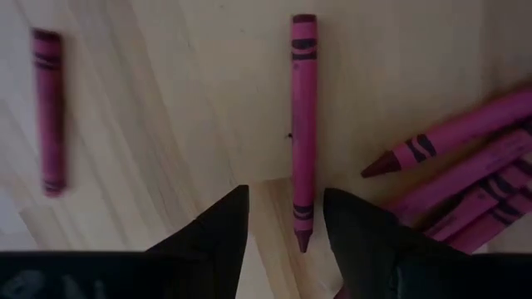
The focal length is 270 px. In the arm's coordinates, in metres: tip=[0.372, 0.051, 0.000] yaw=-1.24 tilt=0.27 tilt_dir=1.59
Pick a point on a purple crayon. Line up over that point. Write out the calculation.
Purple crayon: pixel (303, 21)
Spot straight below the gripper: (292, 198)
Offset right in the picture ≈ 0.003 m
Offset up in the picture ≈ 0.064 m
Picture right, in the arm's axes = (cos(yaw), sin(yaw)) = (cos(-1.24), sin(-1.24)) = (0.325, -0.946)
Picture up, in the arm's axes = (-sin(yaw), cos(yaw)) = (0.946, 0.325)
Move = offset right · picture right + offset up · picture up = 0.003 · (0.325, -0.946) + 0.064 · (0.946, 0.325) = (0.062, 0.018) m
New position = tip + move = (0.372, 0.051) + (0.062, 0.018) = (0.434, 0.069) m
Distance to move = √(0.062² + 0.018²) = 0.065 m
Lined up before the move (within 0.02 m)? 0.065 ≥ 0.02, so no
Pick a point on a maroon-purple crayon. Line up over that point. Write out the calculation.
Maroon-purple crayon: pixel (46, 41)
Spot straight below the gripper: (292, 198)
Offset right in the picture ≈ -0.102 m
Offset up in the picture ≈ 0.063 m
Picture right, in the arm's axes = (cos(yaw), sin(yaw)) = (cos(-1.24), sin(-1.24)) = (0.325, -0.946)
Picture up, in the arm's axes = (-sin(yaw), cos(yaw)) = (0.946, 0.325)
Move = offset right · picture right + offset up · picture up = -0.102 · (0.325, -0.946) + 0.063 · (0.946, 0.325) = (0.026, 0.117) m
New position = tip + move = (0.372, 0.051) + (0.026, 0.117) = (0.398, 0.168) m
Distance to move = √(0.026² + 0.117²) = 0.120 m
Lined up before the move (within 0.02 m)? 0.120 ≥ 0.02, so no
